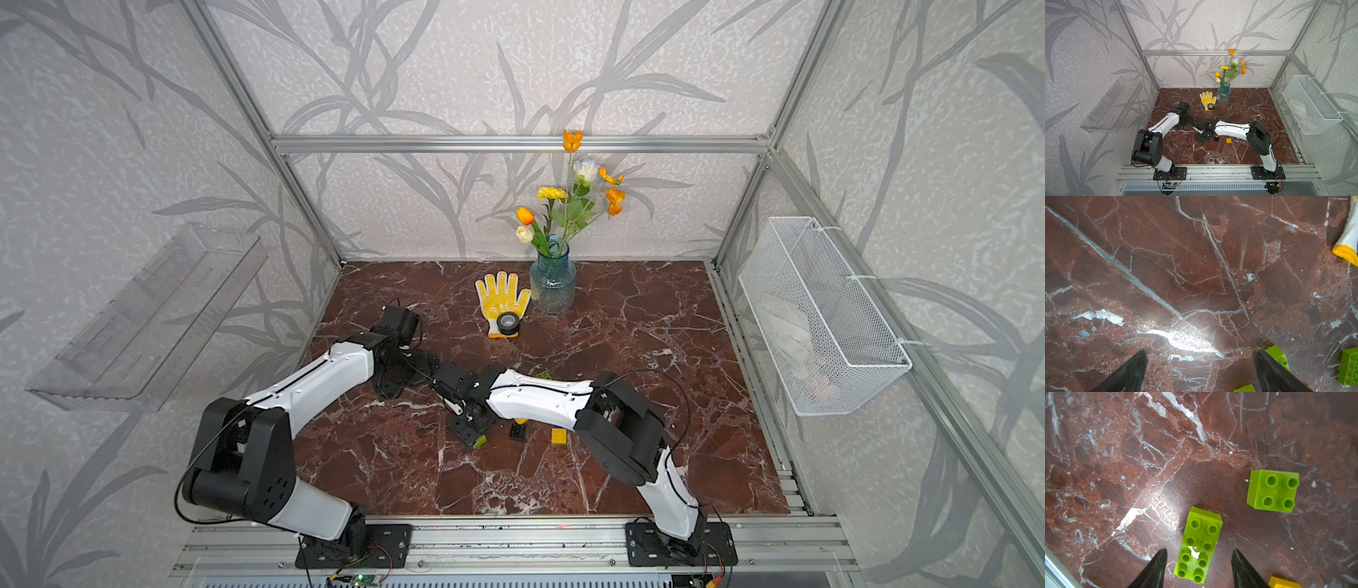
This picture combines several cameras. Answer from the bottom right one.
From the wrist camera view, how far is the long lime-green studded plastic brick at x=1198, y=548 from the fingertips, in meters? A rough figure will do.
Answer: 0.01 meters away.
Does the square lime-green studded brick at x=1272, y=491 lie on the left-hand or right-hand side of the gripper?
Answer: I'm going with right.
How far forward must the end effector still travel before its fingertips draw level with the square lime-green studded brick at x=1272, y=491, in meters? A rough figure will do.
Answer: Roughly 0.02 meters.
